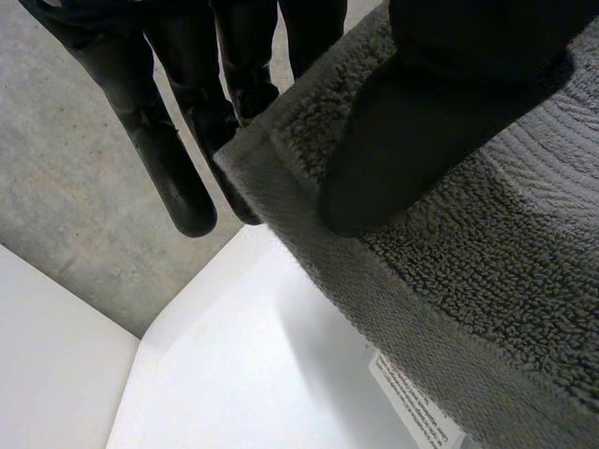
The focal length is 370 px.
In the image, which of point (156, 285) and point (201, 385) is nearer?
point (201, 385)

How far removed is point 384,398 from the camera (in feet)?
0.478

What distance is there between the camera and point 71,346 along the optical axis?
1.331 ft

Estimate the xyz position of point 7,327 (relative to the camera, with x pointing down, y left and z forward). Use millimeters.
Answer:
(100, 292, 363)

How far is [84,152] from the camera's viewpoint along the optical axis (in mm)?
462

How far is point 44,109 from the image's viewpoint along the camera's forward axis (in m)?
0.440

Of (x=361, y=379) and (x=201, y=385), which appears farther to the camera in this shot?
(x=201, y=385)

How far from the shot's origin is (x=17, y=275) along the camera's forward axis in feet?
1.411

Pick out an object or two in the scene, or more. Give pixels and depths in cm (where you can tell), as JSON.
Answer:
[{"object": "towel", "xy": [487, 282]}, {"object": "white care label", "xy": [412, 412], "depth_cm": 13.2}]

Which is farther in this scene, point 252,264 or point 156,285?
point 156,285

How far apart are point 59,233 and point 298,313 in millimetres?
395

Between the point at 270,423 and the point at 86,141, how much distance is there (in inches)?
16.82

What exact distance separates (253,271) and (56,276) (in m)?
0.307

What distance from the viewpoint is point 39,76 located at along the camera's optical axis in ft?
1.414

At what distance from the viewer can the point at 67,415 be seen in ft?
1.095

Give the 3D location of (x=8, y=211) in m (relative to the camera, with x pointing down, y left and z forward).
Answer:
(-0.020, 0.367, 0.458)

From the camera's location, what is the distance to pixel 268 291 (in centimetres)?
30.3

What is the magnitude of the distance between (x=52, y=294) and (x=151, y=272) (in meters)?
0.118
